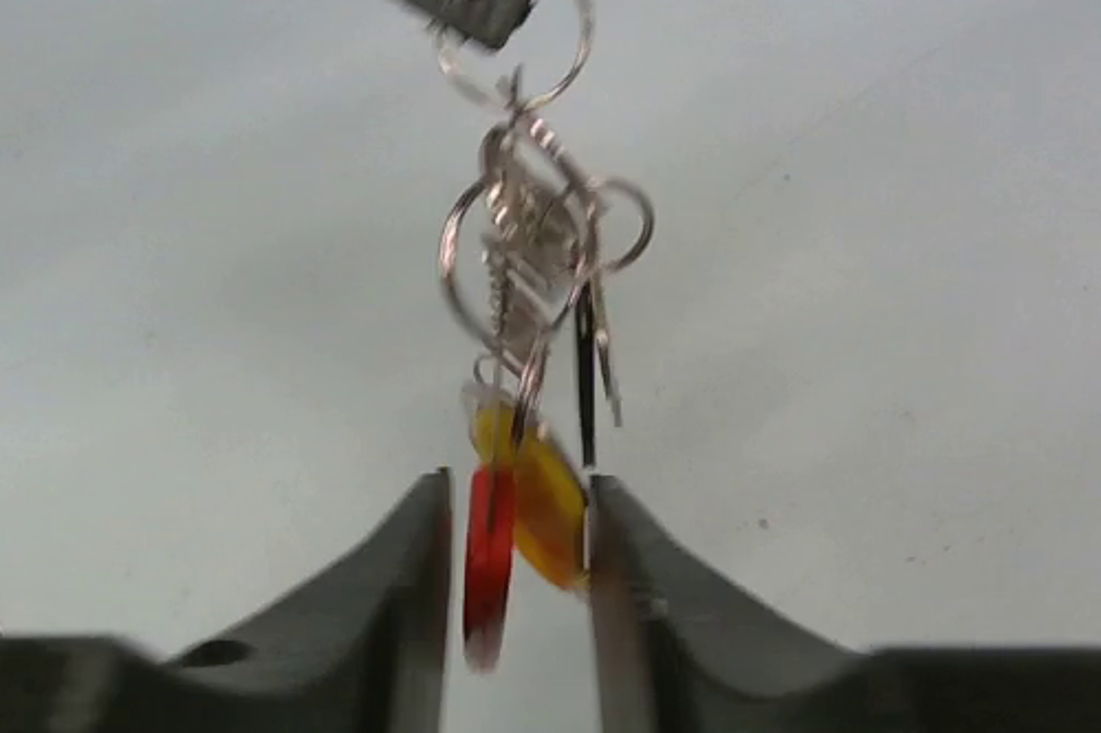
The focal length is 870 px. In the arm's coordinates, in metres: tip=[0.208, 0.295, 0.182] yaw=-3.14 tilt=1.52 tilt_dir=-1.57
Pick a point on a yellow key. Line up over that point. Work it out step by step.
Yellow key: pixel (549, 535)
Going straight down, the gripper lands at: (520, 494)
Error right in the image ≈ 0.005 m
Error up in the image ≈ -0.006 m
Image right, in the arm's axes = (cos(yaw), sin(yaw)) = (cos(-3.14), sin(-3.14)) = (-1.000, -0.002)
Image up, in the arm's axes = (-sin(yaw), cos(yaw)) = (0.002, -1.000)
Move = error right · image right + error up · image up = 0.005 · (-1.000, -0.002) + (-0.006) · (0.002, -1.000) = (-0.005, 0.006) m
Goal = tip + move = (0.208, 0.295) + (-0.005, 0.006) = (0.203, 0.301) m
Distance to move = √((-0.005)² + 0.006²) = 0.008 m
Lined up before moving (within 0.02 m)? 0.008 < 0.02, so yes
